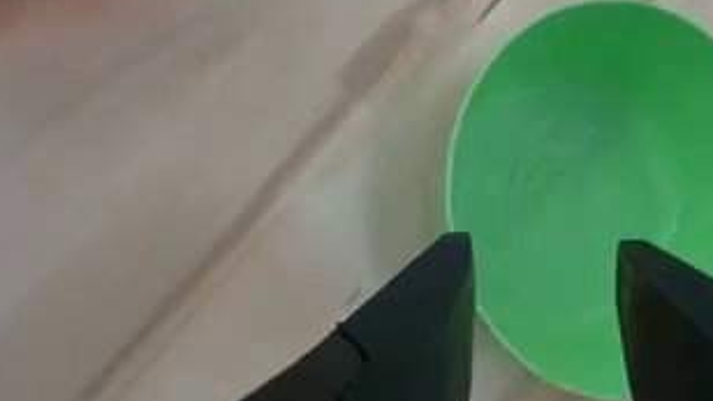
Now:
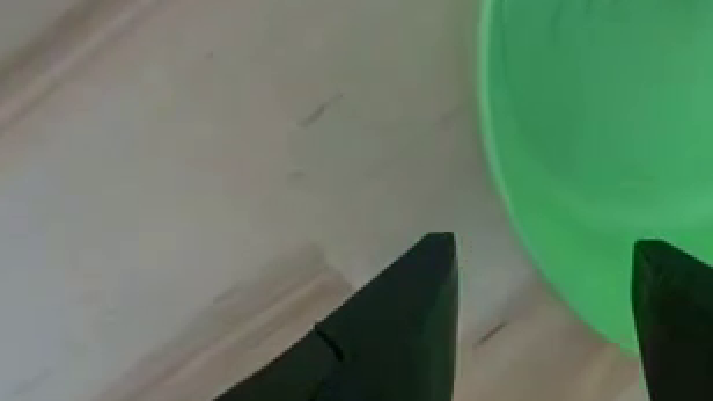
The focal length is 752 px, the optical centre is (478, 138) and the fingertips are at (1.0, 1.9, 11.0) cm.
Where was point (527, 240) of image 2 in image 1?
[500, 344]
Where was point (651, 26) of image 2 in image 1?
[554, 207]
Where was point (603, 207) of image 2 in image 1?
[554, 321]
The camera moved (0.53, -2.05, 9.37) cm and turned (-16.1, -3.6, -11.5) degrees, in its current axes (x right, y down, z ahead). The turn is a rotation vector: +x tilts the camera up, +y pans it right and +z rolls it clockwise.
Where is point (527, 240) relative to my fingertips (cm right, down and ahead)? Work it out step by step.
Same point in image 1: (500, 344)
Lens distortion: small
Corrected for the turn = (500, 344) rotated by (16.1, 3.6, 11.5) degrees = (526, 134)
Disparity in y = 134 - 240 = -106 px
Pixels from centre = 134 - 138 = -4 px
Depth = (focal length · move down - pixels from centre · move ahead) / disparity = (752 · (-2.05) - (-4) · 9.37) / (-106) = (-1541.6 - (-37.48)) / (-106) = -1504.12 / (-106) = 14.2 cm
Right of the camera = (x - centre x) · depth / focal length = (527 - 478) · 14.2 / 752 = 0.9 cm
Down from the camera = (y - centre y) · depth / focal length = (240 - 138) · 14.2 / 752 = 1.9 cm
From the fingertips = (right, down, depth) - fingertips = (0.9, 1.9, 14.2) - (1.0, 1.9, 11.0) = (-0.1, 0.0, 3.2) cm
Would closing now pinch that exact spot? no
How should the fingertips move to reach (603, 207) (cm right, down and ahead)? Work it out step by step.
Same point in image 1: (554, 321)
Lens distortion: small
Corrected for the turn = (554, 321) rotated by (16.1, 3.6, 11.5) degrees = (583, 124)
Disparity in y = 124 - 207 = -83 px
Pixels from centre = 124 - 138 = -14 px
Depth = (focal length · move down - pixels from centre · move ahead) / disparity = (752 · (-2.05) - (-14) · 9.37) / (-83) = (-1541.6 - (-131.18)) / (-83) = -1410.42 / (-83) = 17.0 cm
Right of the camera = (x - centre x) · depth / focal length = (603 - 478) · 17.0 / 752 = 2.8 cm
Down from the camera = (y - centre y) · depth / focal length = (207 - 138) · 17.0 / 752 = 1.6 cm
From the fingertips = (right, down, depth) - fingertips = (2.8, 1.6, 17.0) - (1.0, 1.9, 11.0) = (1.8, -0.3, 6.0) cm
Would closing now pinch that exact spot? no
